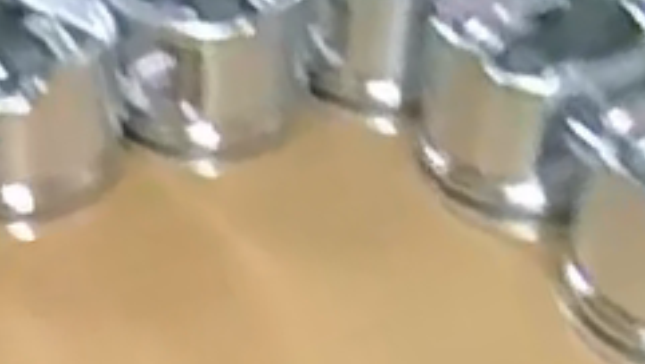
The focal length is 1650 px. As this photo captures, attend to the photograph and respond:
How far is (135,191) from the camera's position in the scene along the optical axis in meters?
0.730

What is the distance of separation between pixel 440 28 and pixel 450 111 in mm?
42

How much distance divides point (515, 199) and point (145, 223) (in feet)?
0.529

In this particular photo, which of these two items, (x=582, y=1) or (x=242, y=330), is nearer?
(x=242, y=330)

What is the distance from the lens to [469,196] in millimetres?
751

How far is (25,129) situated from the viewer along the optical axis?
0.686 m

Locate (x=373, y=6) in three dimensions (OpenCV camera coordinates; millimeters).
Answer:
(23, -82, 786)

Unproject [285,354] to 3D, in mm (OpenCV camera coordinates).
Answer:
(-15, 69, 660)

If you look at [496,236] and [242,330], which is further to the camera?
[496,236]

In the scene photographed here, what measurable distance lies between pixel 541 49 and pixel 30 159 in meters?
0.233

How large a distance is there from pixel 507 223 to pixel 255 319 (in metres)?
0.130

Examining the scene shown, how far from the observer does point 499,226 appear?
2.423ft

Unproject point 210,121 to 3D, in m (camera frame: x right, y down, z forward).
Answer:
(-0.051, -0.027, 0.750)

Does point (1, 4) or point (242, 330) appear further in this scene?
point (1, 4)

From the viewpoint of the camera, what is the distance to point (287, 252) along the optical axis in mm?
710

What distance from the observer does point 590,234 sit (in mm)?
688

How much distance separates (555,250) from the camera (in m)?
0.728

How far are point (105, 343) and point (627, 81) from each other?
0.789 ft

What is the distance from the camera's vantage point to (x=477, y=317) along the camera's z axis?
704 mm

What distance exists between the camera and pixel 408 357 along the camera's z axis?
0.672 meters

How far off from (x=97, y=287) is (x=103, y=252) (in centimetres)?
2.2
